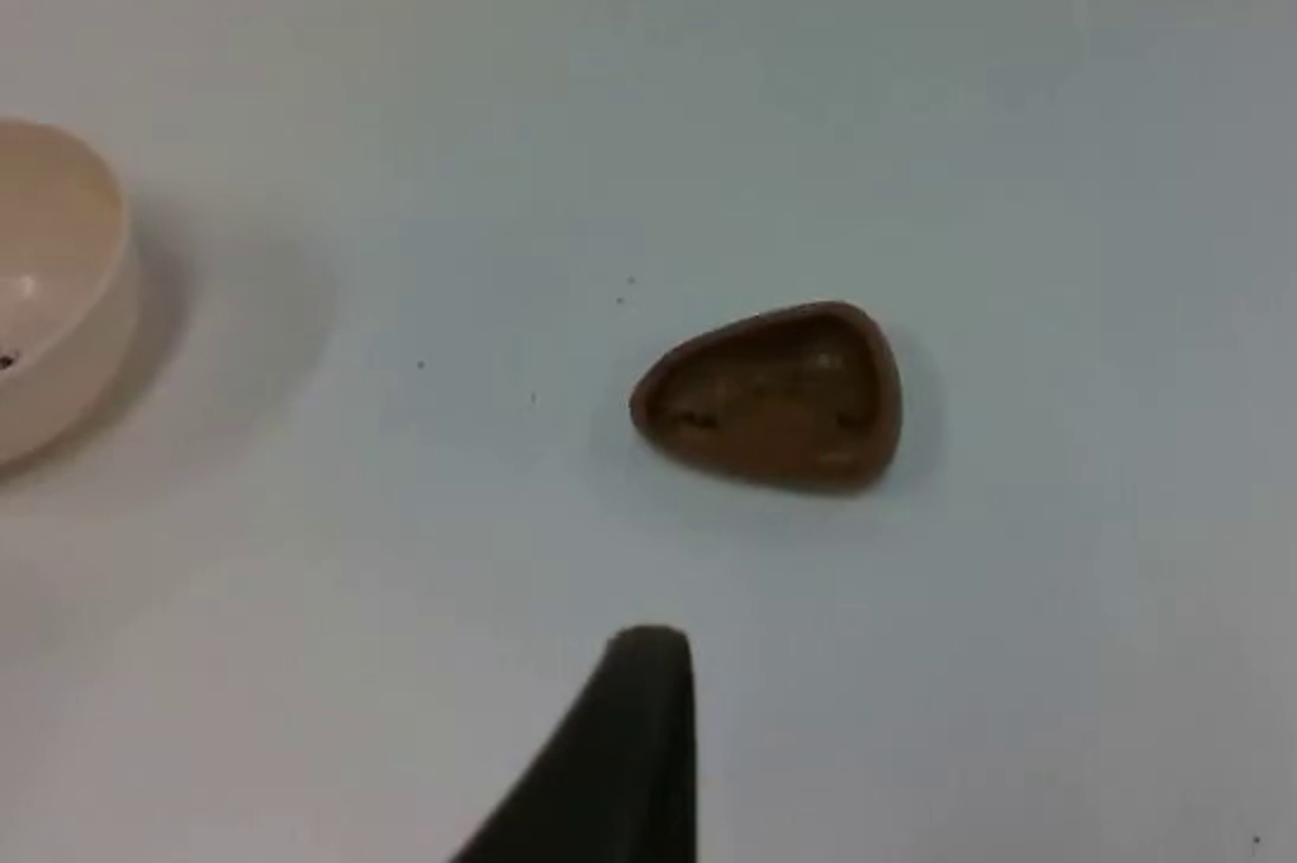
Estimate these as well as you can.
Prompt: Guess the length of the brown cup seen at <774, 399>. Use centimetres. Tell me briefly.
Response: Roughly 9.4 centimeters.

